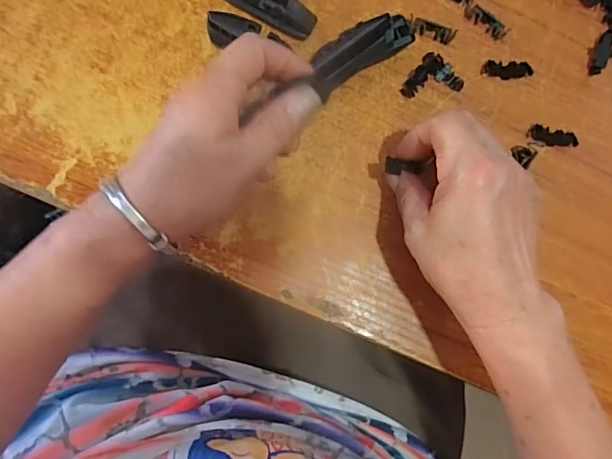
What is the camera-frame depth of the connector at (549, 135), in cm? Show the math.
Opposite edges: (526, 132), (578, 144)
True span across the line of sight ≈ 3.9 cm
Span in pixels = √((578 - 526)² + (144 - 132)²) = 53 px
Focal length ≈ 480 px
Distance = focal length × true span / span in pixels = 480 × 3.9 / 53 = 35.3 cm
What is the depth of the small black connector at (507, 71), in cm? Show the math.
Opposite edges: (480, 70), (533, 71)
True span across the line of sight ≈ 3.9 cm
Span in pixels = √((533 - 480)² + (71 - 70)²) = 53 px
Distance = focal length × true span / span in pixels = 480 × 3.9 / 53 = 35.3 cm
